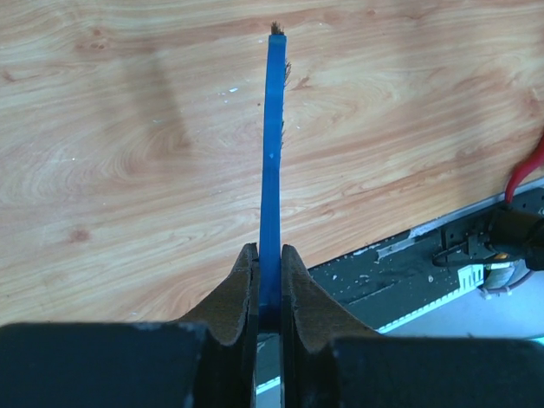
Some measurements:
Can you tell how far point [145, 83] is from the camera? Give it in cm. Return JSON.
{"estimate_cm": 34}

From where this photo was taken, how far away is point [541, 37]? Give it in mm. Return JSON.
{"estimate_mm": 503}

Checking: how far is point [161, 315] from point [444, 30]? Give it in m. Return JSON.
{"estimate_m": 0.46}

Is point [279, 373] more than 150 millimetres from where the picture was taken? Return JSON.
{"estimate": false}

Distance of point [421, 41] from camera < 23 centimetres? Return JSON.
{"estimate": false}

